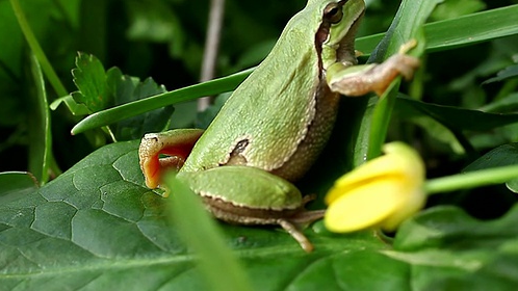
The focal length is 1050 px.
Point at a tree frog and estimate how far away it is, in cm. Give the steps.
Position in the image: (276, 121)
Opposite edges: (203, 200), (363, 0)
Size in the image = sqrt((363 - 203)^2 + (200 - 0)^2) = 256 px
True size ≈ 4.5 cm
Depth = focal length * true size / size in the image = 1050 * 4.5 / 256 = 18.5 cm
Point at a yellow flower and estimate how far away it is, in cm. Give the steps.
Position in the image: (378, 192)
Opposite edges: (326, 225), (422, 163)
Size in the image = sqrt((422 - 326)^2 + (225 - 163)^2) = 114 px
True size ≈ 1.5 cm
Depth = focal length * true size / size in the image = 1050 * 1.5 / 114 = 13.8 cm
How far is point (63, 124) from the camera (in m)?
0.23
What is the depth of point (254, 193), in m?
0.17
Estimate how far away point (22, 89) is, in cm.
23.6
